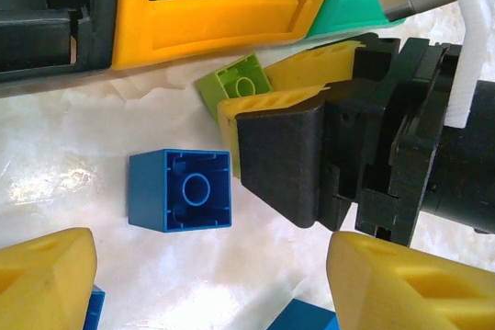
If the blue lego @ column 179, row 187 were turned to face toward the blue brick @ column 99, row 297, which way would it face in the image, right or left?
Left

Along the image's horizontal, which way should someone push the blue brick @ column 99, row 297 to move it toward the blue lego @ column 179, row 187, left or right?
Right

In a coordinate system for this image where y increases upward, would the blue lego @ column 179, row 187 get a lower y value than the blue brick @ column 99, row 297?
No

